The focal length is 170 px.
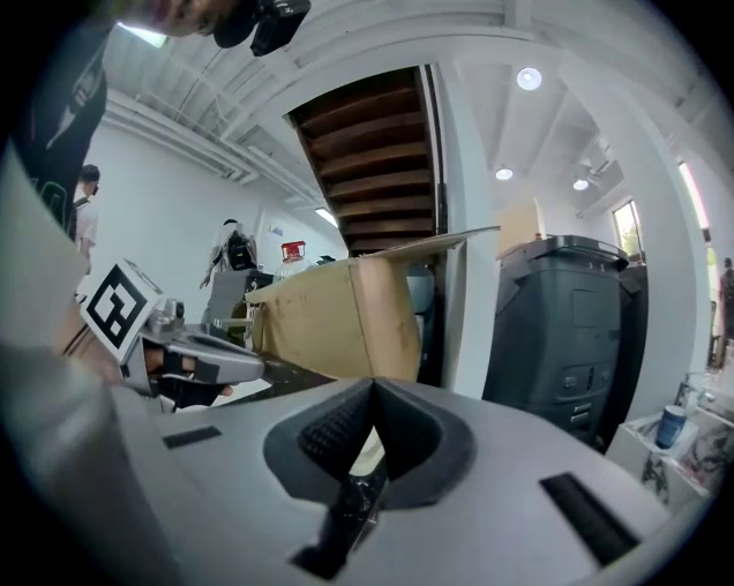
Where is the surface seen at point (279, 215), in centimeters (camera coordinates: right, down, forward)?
(-154.4, -137.0, 275.5)

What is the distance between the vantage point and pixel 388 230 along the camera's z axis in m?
2.059

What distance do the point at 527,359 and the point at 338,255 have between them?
4.270m

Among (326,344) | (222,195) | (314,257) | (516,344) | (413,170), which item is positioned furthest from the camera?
(314,257)

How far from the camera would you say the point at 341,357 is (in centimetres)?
39.2

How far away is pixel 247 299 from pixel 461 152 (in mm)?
986

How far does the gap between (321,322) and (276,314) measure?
0.615 feet

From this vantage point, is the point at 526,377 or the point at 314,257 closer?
the point at 526,377

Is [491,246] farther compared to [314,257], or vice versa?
[314,257]

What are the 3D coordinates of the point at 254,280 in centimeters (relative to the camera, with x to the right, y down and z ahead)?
(-60.6, -6.4, 85.0)

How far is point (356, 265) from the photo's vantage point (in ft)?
1.145

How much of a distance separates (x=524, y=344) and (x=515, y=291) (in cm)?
20.4

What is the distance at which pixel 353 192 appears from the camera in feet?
5.831

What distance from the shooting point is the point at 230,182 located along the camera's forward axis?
1.866 meters

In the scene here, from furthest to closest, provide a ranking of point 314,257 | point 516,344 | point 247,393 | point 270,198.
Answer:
point 314,257
point 270,198
point 516,344
point 247,393

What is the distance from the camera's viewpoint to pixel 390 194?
176.3 centimetres

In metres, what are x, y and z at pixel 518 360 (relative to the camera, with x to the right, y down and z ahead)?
(0.567, 0.256, 0.501)

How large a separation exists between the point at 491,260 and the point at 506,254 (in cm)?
29.9

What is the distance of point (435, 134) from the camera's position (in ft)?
4.307

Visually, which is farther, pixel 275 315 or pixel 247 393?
pixel 275 315

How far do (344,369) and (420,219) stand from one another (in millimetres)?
1949

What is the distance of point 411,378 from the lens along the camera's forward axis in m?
0.543

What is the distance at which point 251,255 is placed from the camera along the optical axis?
60.77 inches
